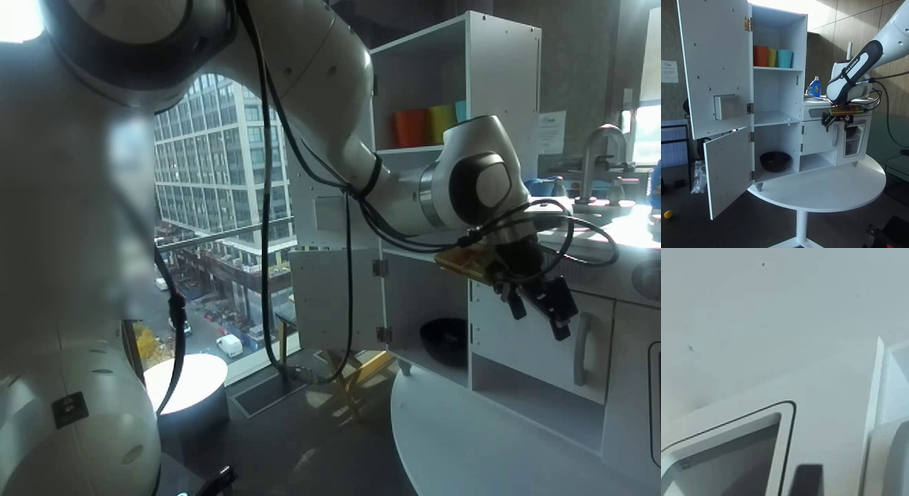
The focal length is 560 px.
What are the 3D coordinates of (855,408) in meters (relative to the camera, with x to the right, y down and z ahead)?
(0.043, 0.022, 0.343)

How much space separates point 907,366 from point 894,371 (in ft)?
0.068

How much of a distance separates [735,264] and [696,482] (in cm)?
17.7

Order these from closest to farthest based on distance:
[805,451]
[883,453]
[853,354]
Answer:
1. [883,453]
2. [805,451]
3. [853,354]

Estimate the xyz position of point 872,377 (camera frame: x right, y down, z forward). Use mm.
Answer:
(57, 3, 363)

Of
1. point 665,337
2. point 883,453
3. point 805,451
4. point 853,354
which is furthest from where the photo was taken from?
point 665,337

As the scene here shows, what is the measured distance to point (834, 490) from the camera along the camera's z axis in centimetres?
28.7

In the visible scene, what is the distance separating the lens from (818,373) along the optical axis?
0.414m

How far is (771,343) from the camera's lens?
0.508 m

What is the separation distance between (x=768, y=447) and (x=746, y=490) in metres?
0.053

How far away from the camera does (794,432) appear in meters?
0.359

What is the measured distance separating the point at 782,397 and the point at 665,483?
0.366 feet

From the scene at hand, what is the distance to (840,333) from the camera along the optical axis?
48.6cm

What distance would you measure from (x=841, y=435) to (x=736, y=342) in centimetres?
21.5

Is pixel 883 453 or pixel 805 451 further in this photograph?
pixel 805 451

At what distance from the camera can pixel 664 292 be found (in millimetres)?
504

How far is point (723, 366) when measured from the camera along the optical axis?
1.752 feet

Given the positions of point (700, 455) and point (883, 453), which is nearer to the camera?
point (883, 453)

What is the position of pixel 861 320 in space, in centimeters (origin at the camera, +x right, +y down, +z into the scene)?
(6.5, -4.4, 47.4)

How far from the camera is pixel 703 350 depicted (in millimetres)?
530

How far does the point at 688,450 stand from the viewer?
1.448 ft

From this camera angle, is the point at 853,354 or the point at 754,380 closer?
the point at 853,354

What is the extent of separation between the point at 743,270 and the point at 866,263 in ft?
0.330
